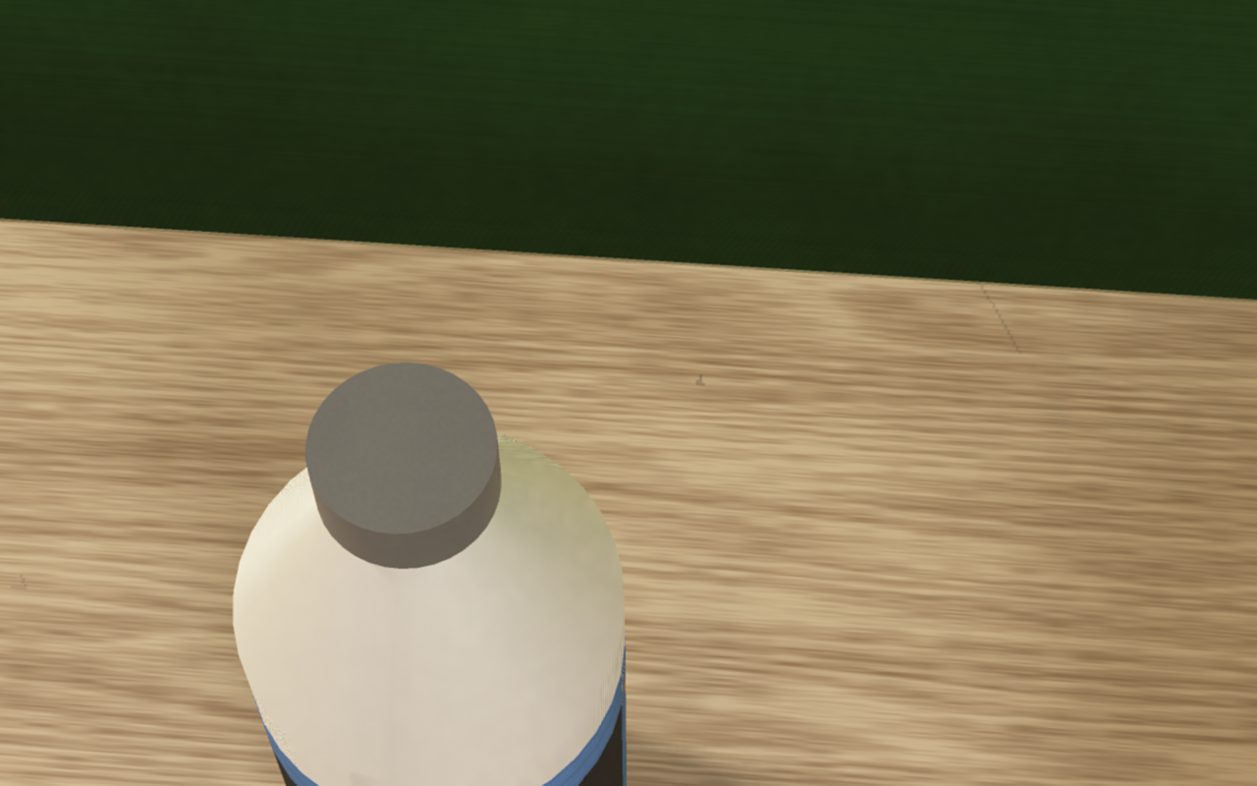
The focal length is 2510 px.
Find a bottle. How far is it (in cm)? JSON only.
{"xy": [432, 601], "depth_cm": 40.6}
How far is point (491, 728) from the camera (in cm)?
42.3
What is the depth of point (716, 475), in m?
0.602
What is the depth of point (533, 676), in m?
0.423
